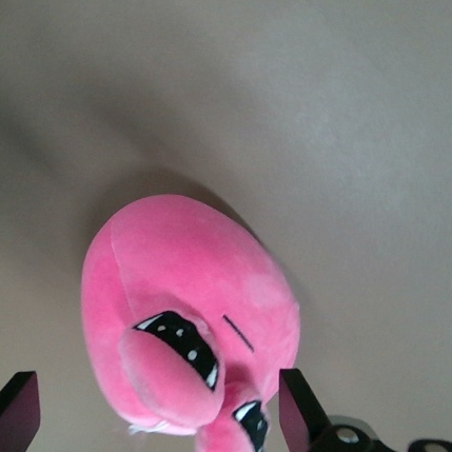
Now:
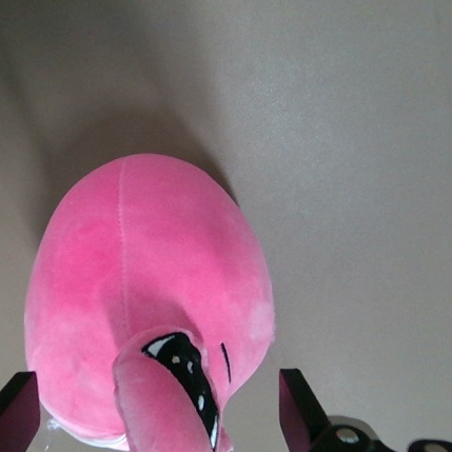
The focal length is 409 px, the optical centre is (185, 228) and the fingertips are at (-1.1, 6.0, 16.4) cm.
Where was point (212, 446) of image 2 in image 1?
[208, 385]
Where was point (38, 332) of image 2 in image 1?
[93, 355]
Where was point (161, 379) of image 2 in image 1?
[145, 341]
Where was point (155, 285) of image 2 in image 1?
[147, 286]
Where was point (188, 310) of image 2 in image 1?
[180, 296]
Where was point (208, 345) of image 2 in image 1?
[209, 319]
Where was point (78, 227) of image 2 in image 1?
[92, 268]
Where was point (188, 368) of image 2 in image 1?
[177, 333]
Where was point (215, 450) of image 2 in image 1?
[214, 388]
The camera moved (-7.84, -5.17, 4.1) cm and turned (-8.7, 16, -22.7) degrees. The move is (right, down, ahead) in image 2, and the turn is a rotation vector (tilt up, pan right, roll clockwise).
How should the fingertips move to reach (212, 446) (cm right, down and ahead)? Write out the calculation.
Same point in image 1: (208, 385)
Lens distortion: small
With the camera's turn undone = (208, 385) rotated by (8.7, -16, 22.7) degrees = (46, 298)
Parallax in x = 46 - 212 = -166 px
Pixels from centre = 46 - 185 = -139 px
Depth = (focal length * move right - pixels from centre * move ahead) / parallax = (409 * (-7.84) - (-139) * 4.1) / (-166) = (-3206.56 - (-569.9)) / (-166) = -2636.66 / (-166) = 15.9 cm
Right of the camera = (x - centre x) * depth / focal length = (212 - 185) * 15.9 / 409 = 1.0 cm
Down from the camera = (y - centre y) * depth / focal length = (446 - 228) * 15.9 / 409 = 8.5 cm
From the fingertips = (right, down, depth) - fingertips = (1.0, 8.5, 15.9) - (-1.1, 6.0, 16.4) = (2.1, 2.5, -0.5) cm
Between the fingers? no
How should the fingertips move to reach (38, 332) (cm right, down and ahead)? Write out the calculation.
Same point in image 1: (93, 355)
Lens distortion: small
With the camera's turn undone = (93, 355) rotated by (8.7, -16, 22.7) degrees = (-67, 229)
Parallax in x = -67 - 38 = -105 px
Pixels from centre = -67 - 185 = -252 px
Depth = (focal length * move right - pixels from centre * move ahead) / parallax = (409 * (-7.84) - (-252) * 4.1) / (-105) = (-3206.56 - (-1033.2)) / (-105) = -2173.36 / (-105) = 20.7 cm
Right of the camera = (x - centre x) * depth / focal length = (38 - 185) * 20.7 / 409 = -7.4 cm
Down from the camera = (y - centre y) * depth / focal length = (332 - 228) * 20.7 / 409 = 5.3 cm
From the fingertips = (right, down, depth) - fingertips = (-7.4, 5.3, 20.7) - (-1.1, 6.0, 16.4) = (-6.3, -0.7, 4.3) cm
Between the fingers? no
